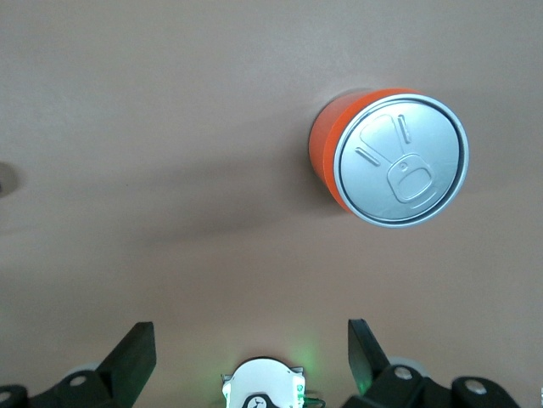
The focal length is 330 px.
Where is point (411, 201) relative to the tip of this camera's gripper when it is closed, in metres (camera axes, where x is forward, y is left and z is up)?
(0.250, -0.184, 0.064)

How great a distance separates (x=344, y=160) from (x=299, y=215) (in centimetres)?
24.8

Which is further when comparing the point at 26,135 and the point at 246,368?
the point at 246,368

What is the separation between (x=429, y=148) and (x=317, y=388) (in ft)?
2.050

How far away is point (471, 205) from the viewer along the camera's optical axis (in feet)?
2.053

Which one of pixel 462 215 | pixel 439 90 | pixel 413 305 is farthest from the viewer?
pixel 413 305

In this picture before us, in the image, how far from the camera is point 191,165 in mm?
604

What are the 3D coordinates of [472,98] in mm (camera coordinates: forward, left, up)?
(569, -347, 187)

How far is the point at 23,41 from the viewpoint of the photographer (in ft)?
1.770

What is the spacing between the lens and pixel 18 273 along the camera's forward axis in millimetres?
668

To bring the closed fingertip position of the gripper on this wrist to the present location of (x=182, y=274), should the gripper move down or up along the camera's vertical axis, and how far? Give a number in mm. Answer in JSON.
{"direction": "down", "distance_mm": 81}

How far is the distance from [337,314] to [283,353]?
15.3 centimetres

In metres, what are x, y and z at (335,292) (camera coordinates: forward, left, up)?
(0.684, -0.129, -0.182)

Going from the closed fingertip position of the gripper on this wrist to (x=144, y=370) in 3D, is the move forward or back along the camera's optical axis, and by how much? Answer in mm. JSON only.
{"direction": "back", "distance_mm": 22}

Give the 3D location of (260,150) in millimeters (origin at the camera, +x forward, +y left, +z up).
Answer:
(596, 25, 99)

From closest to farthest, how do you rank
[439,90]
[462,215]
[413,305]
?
1. [439,90]
2. [462,215]
3. [413,305]

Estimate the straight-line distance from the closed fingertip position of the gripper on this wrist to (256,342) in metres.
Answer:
0.610

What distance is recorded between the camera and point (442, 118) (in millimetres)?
381

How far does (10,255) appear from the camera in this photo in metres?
0.656

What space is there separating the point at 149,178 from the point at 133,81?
0.170 m

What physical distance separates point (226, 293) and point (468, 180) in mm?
523

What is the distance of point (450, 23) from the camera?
53.4 cm

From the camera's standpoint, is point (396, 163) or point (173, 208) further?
point (173, 208)

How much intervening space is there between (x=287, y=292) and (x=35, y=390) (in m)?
0.641

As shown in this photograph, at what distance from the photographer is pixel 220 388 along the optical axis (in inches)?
29.99

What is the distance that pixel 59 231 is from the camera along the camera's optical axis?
0.641 meters
